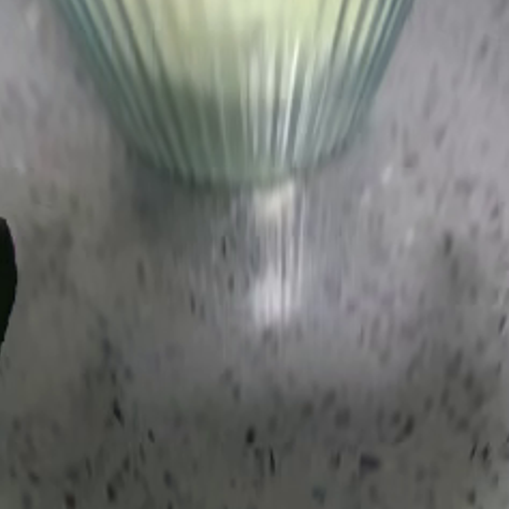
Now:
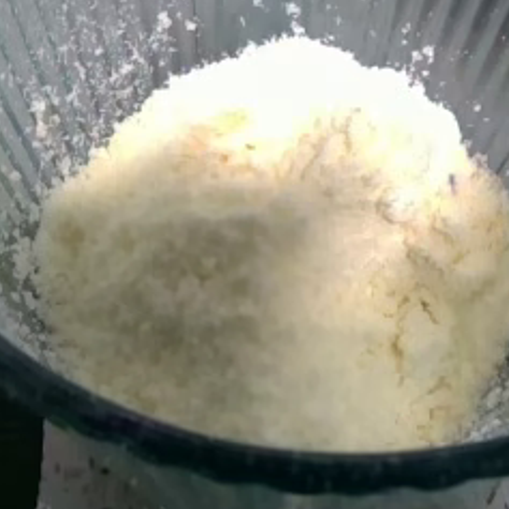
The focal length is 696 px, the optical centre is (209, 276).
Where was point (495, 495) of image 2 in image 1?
[439, 141]
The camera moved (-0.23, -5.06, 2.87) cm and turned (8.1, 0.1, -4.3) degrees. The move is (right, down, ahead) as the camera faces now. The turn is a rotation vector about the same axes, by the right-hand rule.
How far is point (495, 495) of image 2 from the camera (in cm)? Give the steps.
In image 1: (439, 141)
Lens distortion: small
Corrected for the turn = (439, 141) rotated by (-8.1, -0.1, 4.3) degrees = (440, 258)
Parallax in y = 258 - 495 = -237 px
Pixels from centre = 258 - 276 = -18 px
Depth = (focal length * move down - pixels from centre * move ahead) / parallax = (696 * (-5.06) - (-18) * 2.87) / (-237) = (-3521.76 - (-51.66)) / (-237) = -3470.1 / (-237) = 14.6 cm
